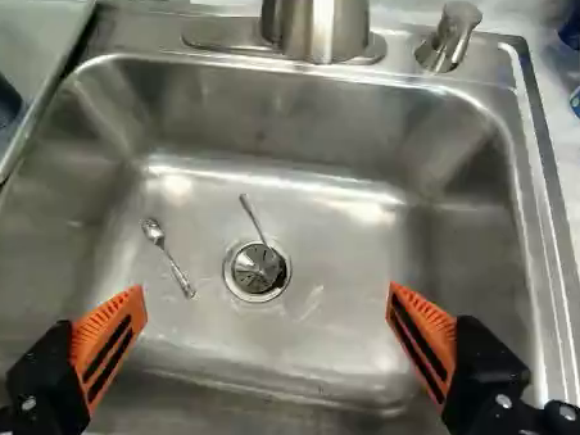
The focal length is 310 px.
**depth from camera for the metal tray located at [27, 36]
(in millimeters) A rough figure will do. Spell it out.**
three hundred eighty-six millimetres

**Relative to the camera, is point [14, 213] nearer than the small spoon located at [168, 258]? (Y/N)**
Y

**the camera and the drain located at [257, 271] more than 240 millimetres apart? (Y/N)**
Y

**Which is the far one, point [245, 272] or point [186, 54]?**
point [245, 272]

